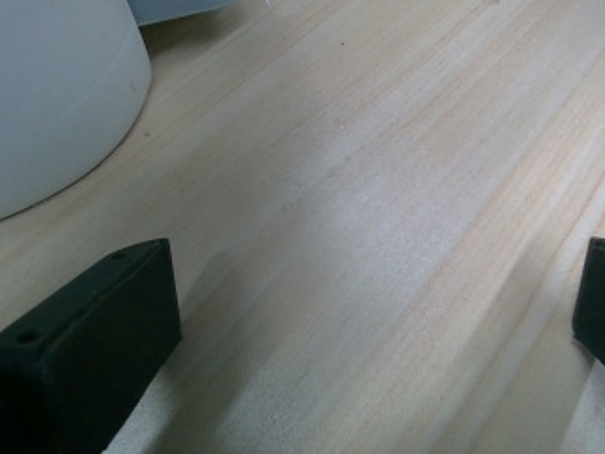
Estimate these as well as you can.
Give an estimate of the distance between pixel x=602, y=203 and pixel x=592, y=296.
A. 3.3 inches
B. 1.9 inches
B
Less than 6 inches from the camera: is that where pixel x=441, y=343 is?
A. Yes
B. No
A
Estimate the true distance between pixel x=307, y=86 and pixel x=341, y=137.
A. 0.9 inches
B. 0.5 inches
A
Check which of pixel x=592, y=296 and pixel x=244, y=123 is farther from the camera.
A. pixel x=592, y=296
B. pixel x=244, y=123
B
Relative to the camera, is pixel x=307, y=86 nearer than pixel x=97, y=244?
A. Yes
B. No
B
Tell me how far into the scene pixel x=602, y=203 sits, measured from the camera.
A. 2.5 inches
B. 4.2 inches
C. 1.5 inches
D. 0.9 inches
B
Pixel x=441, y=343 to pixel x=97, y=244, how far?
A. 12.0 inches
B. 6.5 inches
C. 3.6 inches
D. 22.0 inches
C
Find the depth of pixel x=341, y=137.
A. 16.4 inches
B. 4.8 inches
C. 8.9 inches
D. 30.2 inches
B
